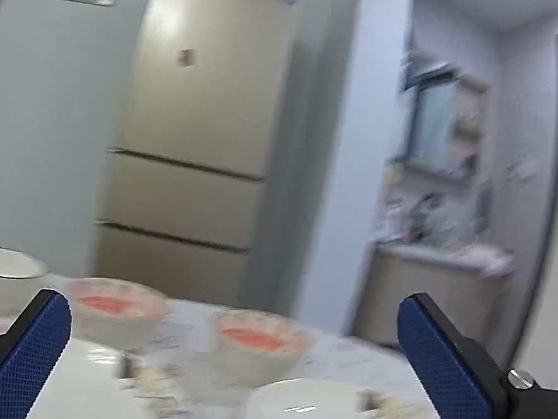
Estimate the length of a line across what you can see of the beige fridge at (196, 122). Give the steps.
True size ≈ 50.5 cm
Edge pixels: (126, 109), (274, 137)
Size in the image = √((274 − 126)² + (137 − 109)²) = 151 px
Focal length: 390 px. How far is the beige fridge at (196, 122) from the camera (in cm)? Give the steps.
Depth = focal length × true size / size in the image = 390 × 50.5 / 151 = 130.4 cm
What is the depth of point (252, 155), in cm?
129.4
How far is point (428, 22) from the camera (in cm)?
192.1
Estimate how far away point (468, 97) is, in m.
1.938
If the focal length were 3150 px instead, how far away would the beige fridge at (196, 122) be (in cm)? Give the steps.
Depth = focal length × true size / size in the image = 3150 × 50.5 / 151 = 1053.5 cm
